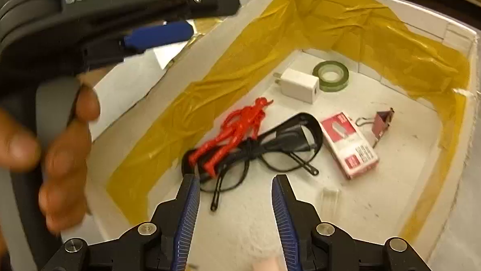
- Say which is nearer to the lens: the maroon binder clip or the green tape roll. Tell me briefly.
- Looks like the maroon binder clip.
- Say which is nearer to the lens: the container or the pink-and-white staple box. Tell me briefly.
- Looks like the container.
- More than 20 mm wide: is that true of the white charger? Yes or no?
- yes
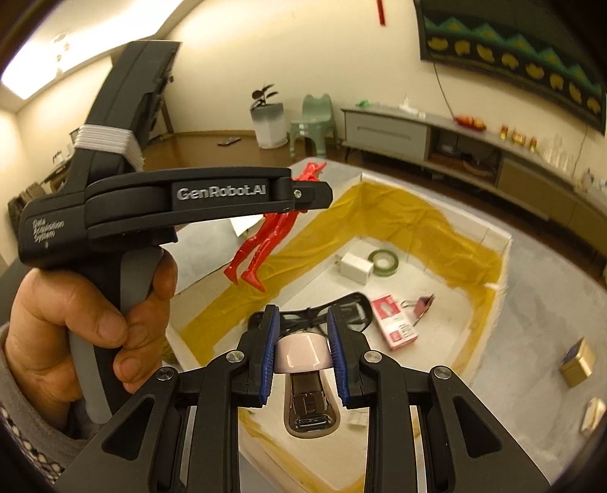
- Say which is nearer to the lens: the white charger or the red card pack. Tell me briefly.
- Looks like the red card pack.
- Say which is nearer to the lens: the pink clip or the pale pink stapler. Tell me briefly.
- Looks like the pale pink stapler.
